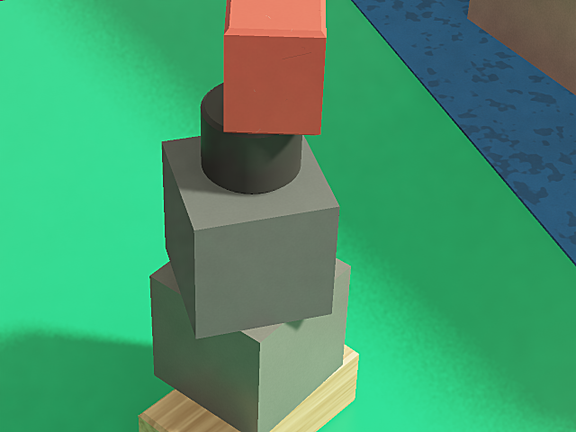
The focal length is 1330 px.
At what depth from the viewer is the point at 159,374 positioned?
452 mm

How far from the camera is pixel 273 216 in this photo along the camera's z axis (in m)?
0.382

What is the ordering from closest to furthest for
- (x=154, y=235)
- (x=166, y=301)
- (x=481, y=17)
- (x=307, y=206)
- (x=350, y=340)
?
1. (x=307, y=206)
2. (x=166, y=301)
3. (x=350, y=340)
4. (x=154, y=235)
5. (x=481, y=17)

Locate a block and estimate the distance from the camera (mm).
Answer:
(274, 66), 358 mm

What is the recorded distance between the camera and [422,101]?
632 millimetres

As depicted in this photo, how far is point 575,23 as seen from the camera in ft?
2.036

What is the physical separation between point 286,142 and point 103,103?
0.847 feet

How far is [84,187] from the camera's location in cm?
57.4

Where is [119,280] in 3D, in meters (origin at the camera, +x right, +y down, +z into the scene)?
(-0.067, 0.026, 0.529)

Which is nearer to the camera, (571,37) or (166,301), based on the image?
(166,301)

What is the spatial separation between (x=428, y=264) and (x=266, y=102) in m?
0.195

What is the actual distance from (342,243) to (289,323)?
0.462ft

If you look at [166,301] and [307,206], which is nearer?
[307,206]

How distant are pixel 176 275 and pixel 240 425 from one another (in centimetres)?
5.5

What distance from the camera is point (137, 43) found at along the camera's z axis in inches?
26.09

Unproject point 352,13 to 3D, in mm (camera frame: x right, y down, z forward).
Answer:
(33, -105, 691)

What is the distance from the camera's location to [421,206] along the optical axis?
571 millimetres

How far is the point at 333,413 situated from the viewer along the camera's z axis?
474 mm
